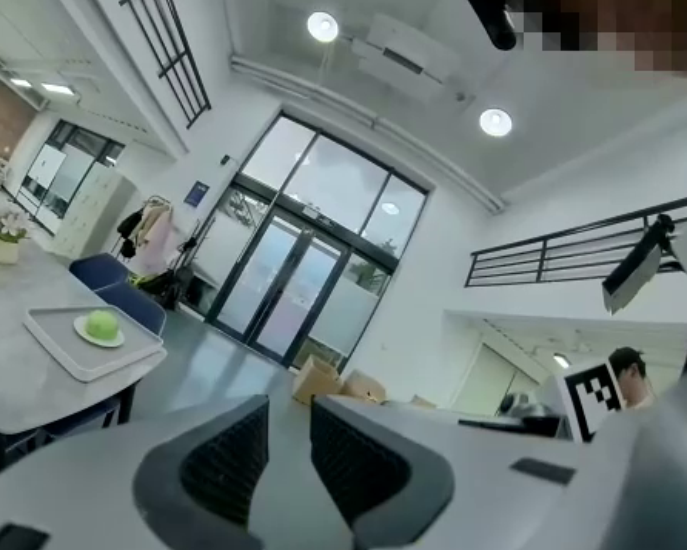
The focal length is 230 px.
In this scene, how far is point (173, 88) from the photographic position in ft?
8.323

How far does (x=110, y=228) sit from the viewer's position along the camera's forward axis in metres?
2.831

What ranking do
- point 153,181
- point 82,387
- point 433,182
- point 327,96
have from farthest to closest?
point 433,182, point 327,96, point 153,181, point 82,387

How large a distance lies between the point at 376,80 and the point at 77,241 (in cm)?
617.1

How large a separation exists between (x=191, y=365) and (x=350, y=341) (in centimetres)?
277.5

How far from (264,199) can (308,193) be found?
0.842 metres

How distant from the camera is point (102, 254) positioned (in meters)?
0.865

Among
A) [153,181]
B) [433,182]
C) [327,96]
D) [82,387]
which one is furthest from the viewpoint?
[433,182]

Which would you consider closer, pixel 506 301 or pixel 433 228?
pixel 506 301

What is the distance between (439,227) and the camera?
4.579 metres

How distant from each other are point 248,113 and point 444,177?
412.7cm

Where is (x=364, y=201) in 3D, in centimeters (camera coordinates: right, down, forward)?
(42.7, -142.9, 451.7)

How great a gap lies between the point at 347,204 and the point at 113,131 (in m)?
5.251

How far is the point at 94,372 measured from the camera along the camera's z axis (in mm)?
301

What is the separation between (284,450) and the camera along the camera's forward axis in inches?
68.70

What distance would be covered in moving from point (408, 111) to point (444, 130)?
2.543 feet

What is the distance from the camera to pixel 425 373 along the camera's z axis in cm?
420.3

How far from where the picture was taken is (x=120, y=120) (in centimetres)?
284.2

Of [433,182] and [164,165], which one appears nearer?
[164,165]

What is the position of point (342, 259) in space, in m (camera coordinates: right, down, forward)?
(-0.009, -0.283, 4.301)

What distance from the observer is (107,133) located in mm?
2938

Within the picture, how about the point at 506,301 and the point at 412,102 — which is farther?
the point at 412,102

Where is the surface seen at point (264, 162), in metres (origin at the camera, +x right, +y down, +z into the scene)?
(-1.444, -2.202, 4.088)
